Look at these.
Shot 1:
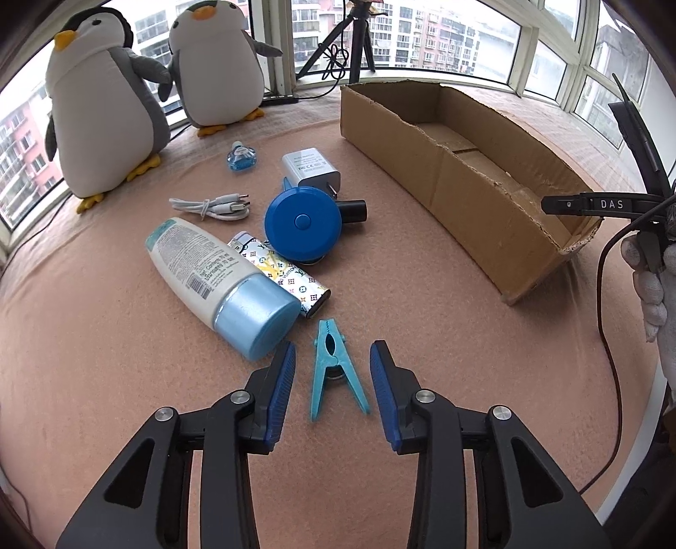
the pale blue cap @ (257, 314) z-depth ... 0.119m
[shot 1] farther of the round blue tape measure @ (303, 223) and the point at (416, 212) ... the point at (416, 212)
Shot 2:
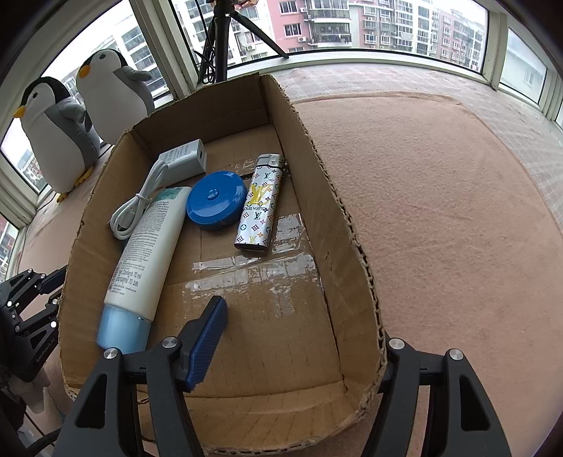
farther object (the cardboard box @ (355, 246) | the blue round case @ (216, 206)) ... the blue round case
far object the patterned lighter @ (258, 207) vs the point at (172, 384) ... the patterned lighter @ (258, 207)
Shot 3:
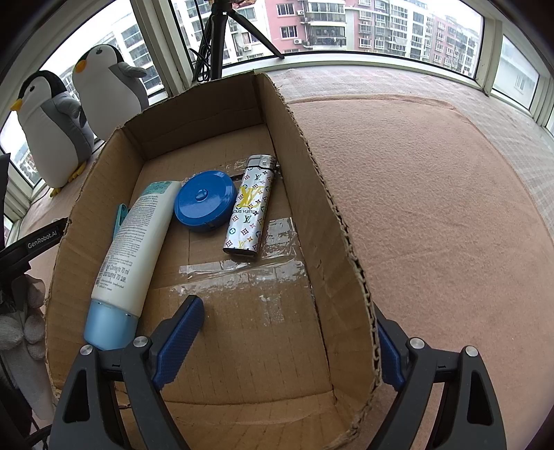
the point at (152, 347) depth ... 0.069m
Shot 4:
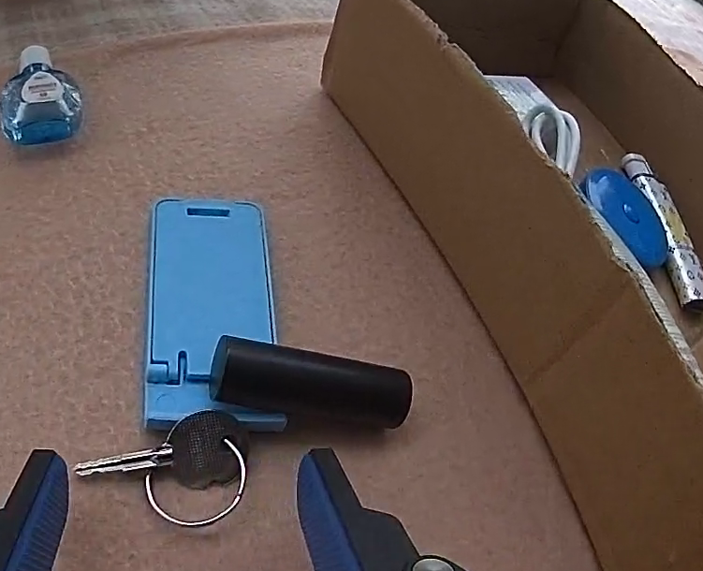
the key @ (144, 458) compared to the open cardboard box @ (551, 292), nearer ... the key
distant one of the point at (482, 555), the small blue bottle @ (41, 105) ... the small blue bottle @ (41, 105)
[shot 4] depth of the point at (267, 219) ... 0.178m
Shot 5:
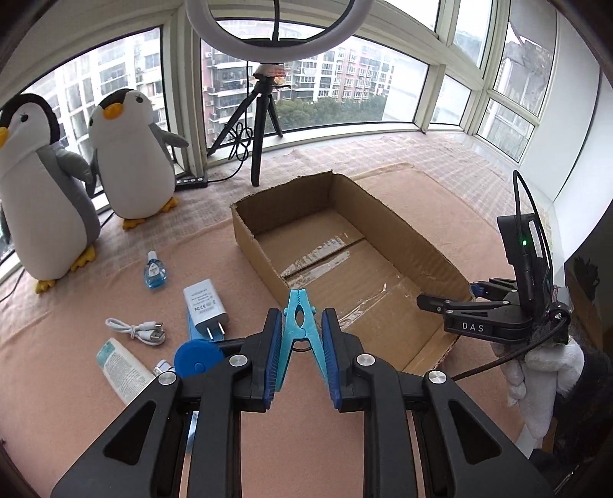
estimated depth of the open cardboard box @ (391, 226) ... 0.273m
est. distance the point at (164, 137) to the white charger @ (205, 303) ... 0.246m
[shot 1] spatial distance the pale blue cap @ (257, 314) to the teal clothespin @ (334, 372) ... 0.048m
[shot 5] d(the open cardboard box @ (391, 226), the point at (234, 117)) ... 0.309m
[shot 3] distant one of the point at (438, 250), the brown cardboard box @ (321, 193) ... the point at (438, 250)
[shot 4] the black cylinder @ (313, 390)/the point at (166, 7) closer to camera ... the black cylinder @ (313, 390)
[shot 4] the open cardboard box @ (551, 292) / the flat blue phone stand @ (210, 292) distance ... 0.092m
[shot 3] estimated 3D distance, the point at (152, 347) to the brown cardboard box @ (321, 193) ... 0.103m
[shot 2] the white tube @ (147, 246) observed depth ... 0.139m
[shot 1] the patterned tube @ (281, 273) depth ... 0.151m
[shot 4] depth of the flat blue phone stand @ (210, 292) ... 0.151m
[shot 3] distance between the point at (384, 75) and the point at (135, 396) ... 0.627m
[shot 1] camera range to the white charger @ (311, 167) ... 0.181m
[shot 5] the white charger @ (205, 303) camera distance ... 0.205m
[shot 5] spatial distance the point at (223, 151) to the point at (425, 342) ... 0.468m
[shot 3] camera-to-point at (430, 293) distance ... 0.137m
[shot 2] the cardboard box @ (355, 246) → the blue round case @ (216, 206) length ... 0.118m
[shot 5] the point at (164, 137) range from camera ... 0.267m
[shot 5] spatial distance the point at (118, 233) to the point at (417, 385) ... 0.399m
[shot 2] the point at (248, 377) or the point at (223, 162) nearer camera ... the point at (248, 377)
